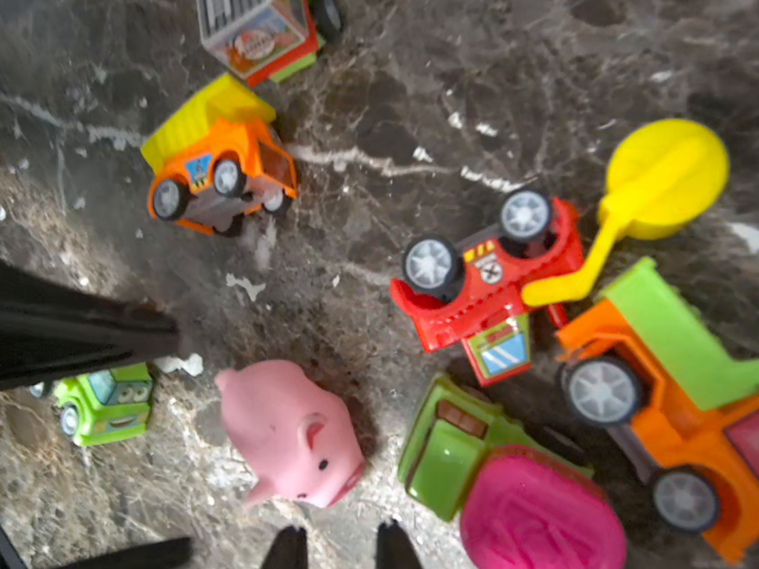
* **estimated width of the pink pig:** 34 millimeters
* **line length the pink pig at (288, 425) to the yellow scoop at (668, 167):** 105 millimeters
